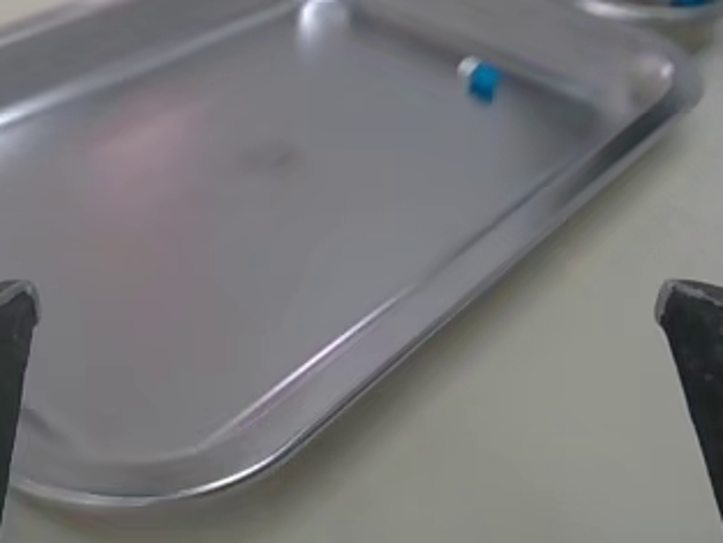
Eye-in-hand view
[request] What is the depth value of the surface at x=456, y=1? (Unit: meters) Leave out the unit.
[reply] 0.401
[request] How far away from the viewer does the surface at x=472, y=42 sit? (Unit: meters) Leave out the unit.
[reply] 0.401
[request] distance from the surface at x=585, y=255 to the surface at x=368, y=1? (Unit: meters) Leave out the unit.
[reply] 0.183
[request] how far away is the surface at x=530, y=320 from the camera in this shot
(Unit: meters) Leave out the unit.
[reply] 0.275
